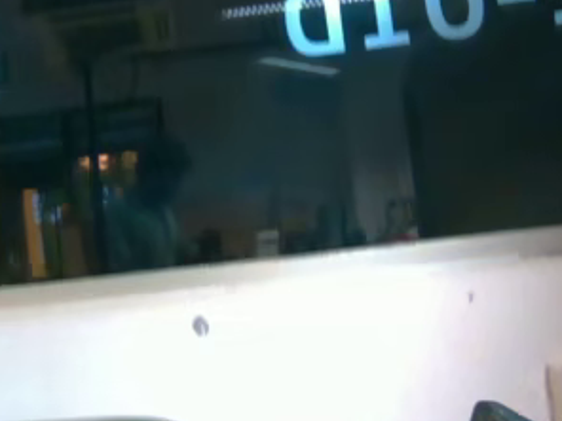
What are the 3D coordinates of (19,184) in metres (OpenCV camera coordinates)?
(-0.315, -0.031, 0.702)

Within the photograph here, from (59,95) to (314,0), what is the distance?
0.317 meters

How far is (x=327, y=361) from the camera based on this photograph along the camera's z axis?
649 mm

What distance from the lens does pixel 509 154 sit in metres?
0.739

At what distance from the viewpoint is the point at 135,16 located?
716mm

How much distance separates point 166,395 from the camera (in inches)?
24.72

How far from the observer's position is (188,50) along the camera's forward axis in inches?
28.33

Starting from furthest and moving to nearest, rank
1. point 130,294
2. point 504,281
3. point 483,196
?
point 483,196 → point 504,281 → point 130,294

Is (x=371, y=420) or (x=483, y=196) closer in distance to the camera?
(x=371, y=420)

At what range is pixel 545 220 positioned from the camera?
0.741 meters

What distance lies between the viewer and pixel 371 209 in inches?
28.61

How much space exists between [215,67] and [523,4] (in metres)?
0.341

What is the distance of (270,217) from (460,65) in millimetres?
267

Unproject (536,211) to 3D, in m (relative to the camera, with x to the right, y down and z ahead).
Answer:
(0.269, 0.001, 0.740)

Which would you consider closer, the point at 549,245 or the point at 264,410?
the point at 264,410

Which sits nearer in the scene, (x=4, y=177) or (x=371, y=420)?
(x=371, y=420)

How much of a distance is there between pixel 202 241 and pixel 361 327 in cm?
19.8

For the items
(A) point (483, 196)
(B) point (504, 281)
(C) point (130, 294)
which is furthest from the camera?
(A) point (483, 196)

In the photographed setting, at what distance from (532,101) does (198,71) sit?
1.207 feet

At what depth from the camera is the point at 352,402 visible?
0.651 m

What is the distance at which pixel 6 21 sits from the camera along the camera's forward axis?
0.704 m

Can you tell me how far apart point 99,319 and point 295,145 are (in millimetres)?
295

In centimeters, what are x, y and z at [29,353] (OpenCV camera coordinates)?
(-26.3, 15.2, 61.0)
